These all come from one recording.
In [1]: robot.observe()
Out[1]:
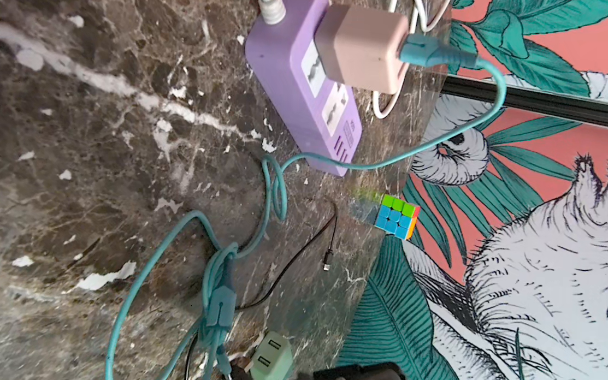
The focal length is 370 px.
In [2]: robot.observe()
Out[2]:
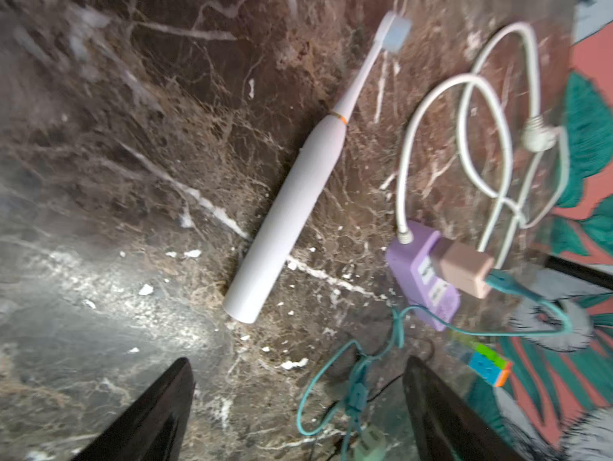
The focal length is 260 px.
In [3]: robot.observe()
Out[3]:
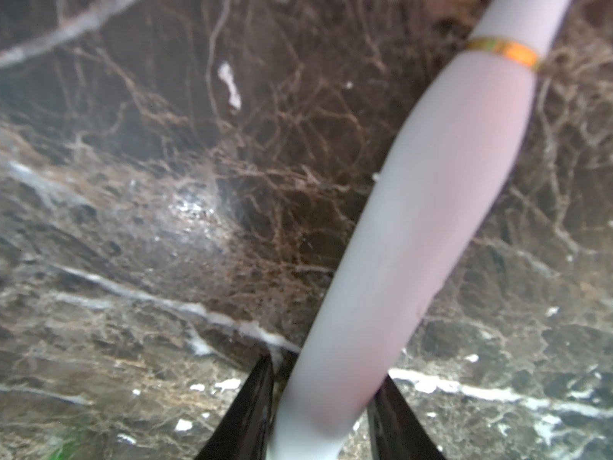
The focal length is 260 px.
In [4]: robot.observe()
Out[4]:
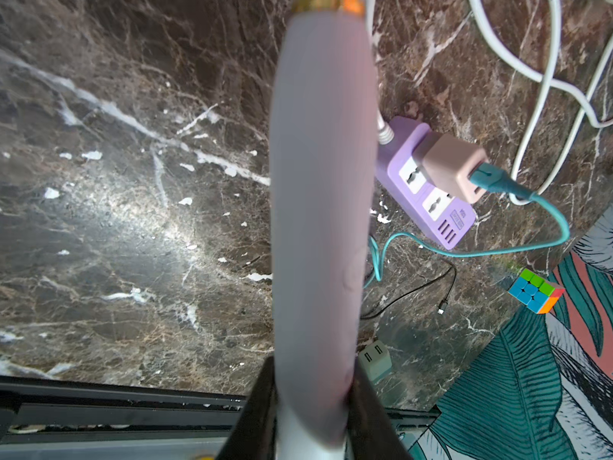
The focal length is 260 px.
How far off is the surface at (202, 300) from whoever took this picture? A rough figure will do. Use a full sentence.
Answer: The distance from the camera to the surface at (202, 300) is 9 inches.
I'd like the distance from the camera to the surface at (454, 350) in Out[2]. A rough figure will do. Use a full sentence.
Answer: The surface at (454, 350) in Out[2] is at a depth of 20 inches.
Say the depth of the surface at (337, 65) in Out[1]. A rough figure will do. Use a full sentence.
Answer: The photo places the surface at (337, 65) in Out[1] at a depth of 9 inches.
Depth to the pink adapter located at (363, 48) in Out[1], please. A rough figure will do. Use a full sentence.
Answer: The distance from the camera to the pink adapter located at (363, 48) in Out[1] is 8 inches.
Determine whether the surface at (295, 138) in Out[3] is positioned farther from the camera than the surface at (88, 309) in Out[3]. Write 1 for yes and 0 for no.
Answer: 0
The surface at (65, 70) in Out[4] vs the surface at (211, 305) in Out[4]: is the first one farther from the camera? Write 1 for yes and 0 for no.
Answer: 0
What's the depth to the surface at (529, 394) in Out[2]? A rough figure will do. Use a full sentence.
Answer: The distance from the camera to the surface at (529, 394) in Out[2] comes out to 26 inches.
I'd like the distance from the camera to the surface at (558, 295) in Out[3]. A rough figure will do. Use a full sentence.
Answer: By my estimate, the surface at (558, 295) in Out[3] is 3 inches from the camera.
